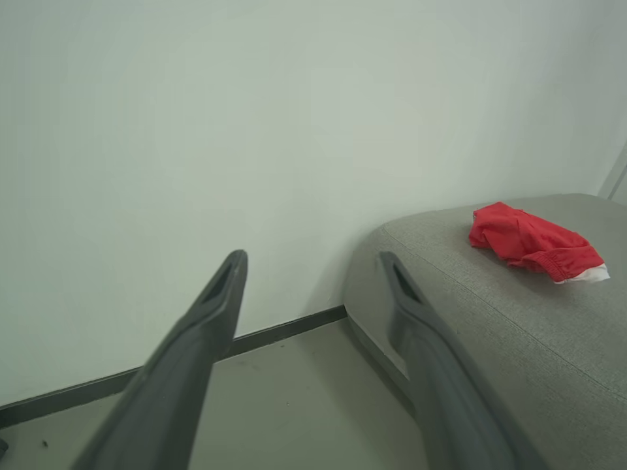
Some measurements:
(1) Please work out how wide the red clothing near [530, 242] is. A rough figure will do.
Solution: 8 centimeters
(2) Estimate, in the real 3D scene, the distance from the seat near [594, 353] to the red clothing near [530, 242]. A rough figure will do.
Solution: 17 centimeters
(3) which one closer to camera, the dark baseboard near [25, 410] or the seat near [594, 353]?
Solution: the seat
